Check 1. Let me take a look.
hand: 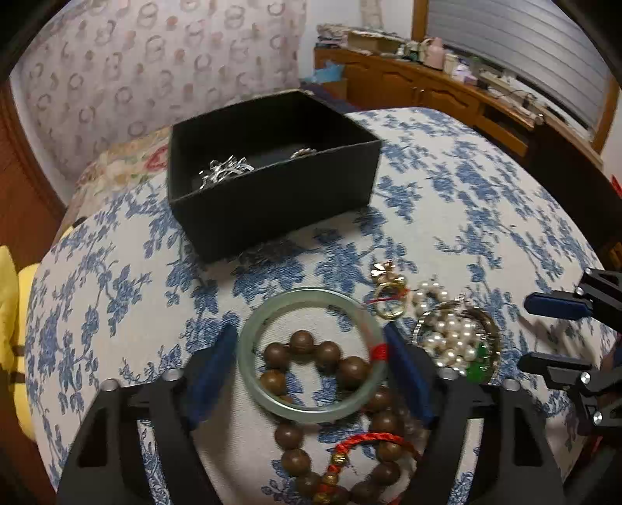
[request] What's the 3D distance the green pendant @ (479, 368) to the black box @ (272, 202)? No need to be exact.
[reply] 6 inches
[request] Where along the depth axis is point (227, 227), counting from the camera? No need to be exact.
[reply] 5 inches
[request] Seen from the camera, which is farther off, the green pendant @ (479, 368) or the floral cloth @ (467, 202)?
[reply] The floral cloth
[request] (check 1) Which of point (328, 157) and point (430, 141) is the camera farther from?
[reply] Point (430, 141)
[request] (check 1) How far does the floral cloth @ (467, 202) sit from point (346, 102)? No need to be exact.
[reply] 44 inches
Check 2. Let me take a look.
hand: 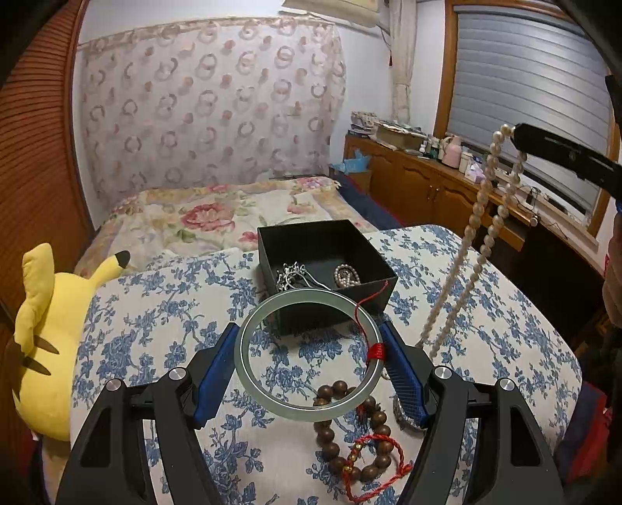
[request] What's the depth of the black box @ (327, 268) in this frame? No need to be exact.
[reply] 13 inches
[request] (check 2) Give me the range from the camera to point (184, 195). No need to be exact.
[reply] 45 inches
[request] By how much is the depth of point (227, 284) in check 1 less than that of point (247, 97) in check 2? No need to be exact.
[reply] 55 inches
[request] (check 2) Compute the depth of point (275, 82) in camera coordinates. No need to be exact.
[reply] 61 inches
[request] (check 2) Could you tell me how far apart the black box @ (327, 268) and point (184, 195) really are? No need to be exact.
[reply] 46 inches
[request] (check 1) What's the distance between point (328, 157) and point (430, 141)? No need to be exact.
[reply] 8 inches
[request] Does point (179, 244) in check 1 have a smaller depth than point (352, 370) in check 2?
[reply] Yes
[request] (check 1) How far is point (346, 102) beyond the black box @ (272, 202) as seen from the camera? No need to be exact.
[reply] 34 inches
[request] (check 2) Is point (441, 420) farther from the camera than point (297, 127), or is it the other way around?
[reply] Point (297, 127)
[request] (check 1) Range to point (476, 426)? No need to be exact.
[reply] 3 inches
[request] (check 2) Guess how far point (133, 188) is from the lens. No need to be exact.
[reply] 61 inches
